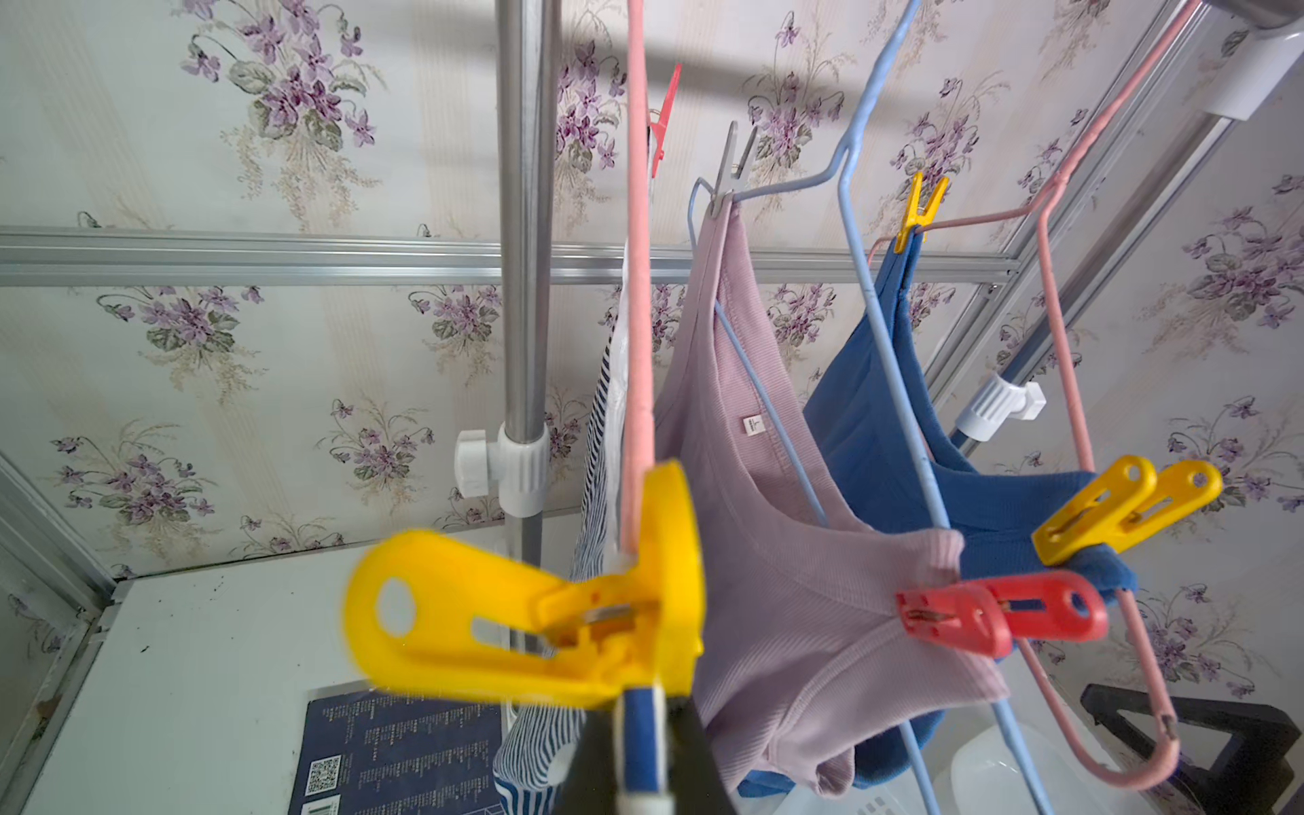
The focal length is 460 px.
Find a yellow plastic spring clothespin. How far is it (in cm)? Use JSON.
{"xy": [622, 623], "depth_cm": 7.1}
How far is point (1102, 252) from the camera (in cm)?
29.1
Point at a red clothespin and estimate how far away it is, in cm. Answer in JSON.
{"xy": [966, 615], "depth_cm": 13.4}
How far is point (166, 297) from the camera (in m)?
0.396
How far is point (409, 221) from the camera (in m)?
0.423
